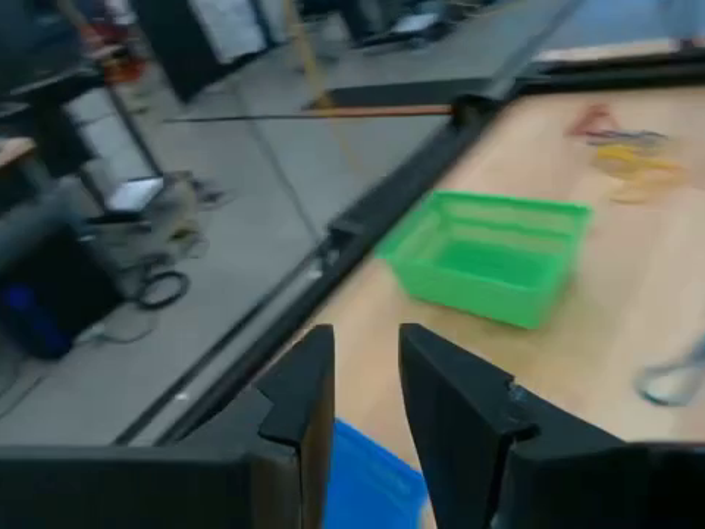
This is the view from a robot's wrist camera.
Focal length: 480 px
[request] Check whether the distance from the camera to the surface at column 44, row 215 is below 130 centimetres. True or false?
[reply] False.
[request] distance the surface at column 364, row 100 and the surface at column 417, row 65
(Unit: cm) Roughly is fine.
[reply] About 62 centimetres.
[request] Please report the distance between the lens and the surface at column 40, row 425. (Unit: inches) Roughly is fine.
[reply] Roughly 69 inches.
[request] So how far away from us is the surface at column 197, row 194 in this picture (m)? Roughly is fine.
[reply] That's 3.11 metres.
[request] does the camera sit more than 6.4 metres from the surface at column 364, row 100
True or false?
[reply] False.
